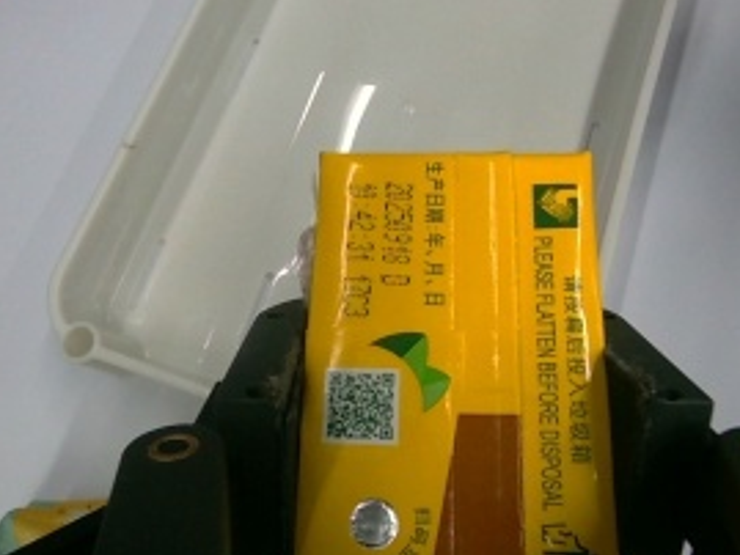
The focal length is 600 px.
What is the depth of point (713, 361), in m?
0.25
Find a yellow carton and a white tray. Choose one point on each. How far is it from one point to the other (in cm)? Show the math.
Yellow carton: at (458, 531), depth ≈ 7.7 cm
White tray: at (350, 64), depth ≈ 29.7 cm
Offset across the image ≈ 15.3 cm
Depth offset = 29.7 − 7.7 = 22.0 cm
Straight-line distance = √(offset across the image² + depth offset²) = √(15.3² + 22.0²) = 26.8 cm
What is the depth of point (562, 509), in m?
0.08
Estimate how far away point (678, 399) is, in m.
0.07
